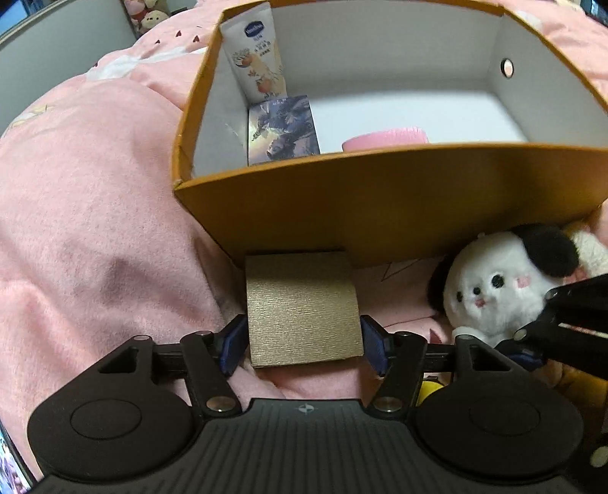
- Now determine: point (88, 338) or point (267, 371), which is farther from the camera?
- Point (267, 371).
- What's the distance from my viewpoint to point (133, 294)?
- Roughly 9.1cm.
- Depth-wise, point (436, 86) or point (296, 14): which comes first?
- Point (296, 14).
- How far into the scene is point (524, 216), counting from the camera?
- Roughly 14.1cm.
